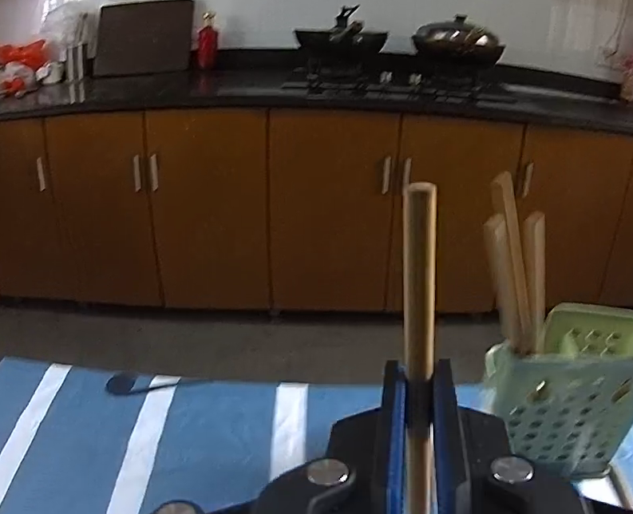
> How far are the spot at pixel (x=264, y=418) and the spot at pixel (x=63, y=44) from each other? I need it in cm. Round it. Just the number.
188
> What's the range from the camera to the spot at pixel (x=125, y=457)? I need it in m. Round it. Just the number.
0.38
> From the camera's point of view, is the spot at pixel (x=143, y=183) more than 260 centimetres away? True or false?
false
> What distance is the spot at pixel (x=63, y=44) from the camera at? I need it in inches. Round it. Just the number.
66
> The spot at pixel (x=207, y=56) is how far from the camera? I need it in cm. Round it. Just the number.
169
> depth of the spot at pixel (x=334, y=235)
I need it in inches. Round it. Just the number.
58
